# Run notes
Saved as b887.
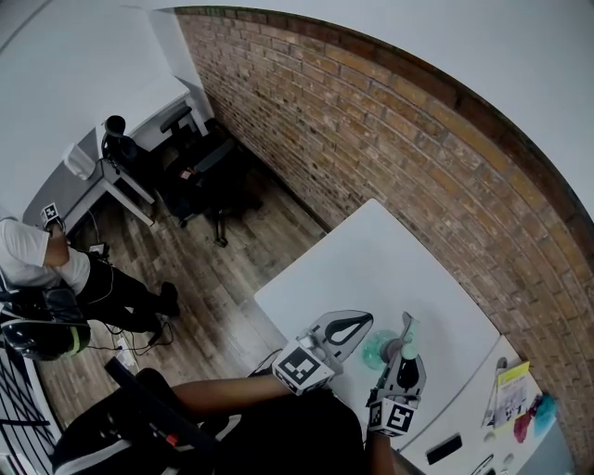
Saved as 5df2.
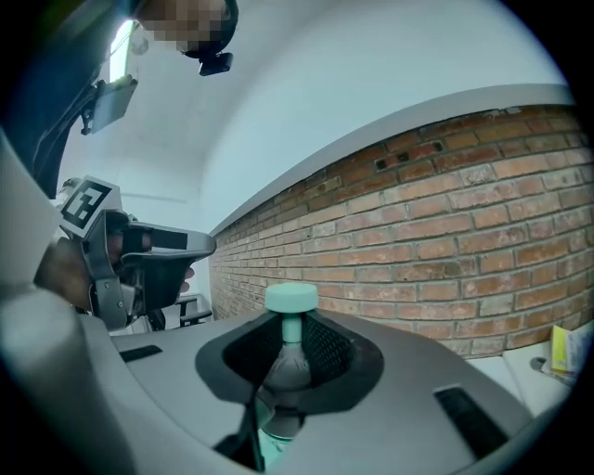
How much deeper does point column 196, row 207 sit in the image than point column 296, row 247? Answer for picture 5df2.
136.9 cm
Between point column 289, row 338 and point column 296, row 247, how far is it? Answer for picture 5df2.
54.7 cm
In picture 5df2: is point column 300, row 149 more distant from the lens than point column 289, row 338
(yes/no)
yes
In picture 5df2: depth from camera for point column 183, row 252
12.9 cm
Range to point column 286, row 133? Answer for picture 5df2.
50.5 cm
